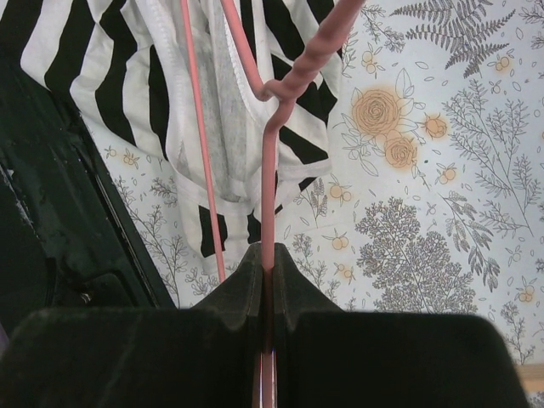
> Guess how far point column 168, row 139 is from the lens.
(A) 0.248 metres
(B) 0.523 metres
A
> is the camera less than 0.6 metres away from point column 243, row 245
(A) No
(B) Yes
B
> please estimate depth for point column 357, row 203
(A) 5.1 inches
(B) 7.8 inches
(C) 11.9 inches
C
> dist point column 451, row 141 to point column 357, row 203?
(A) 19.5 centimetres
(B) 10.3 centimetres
B
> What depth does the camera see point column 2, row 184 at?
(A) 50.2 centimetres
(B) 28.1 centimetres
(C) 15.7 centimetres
B
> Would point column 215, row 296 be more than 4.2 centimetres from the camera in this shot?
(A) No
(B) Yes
B
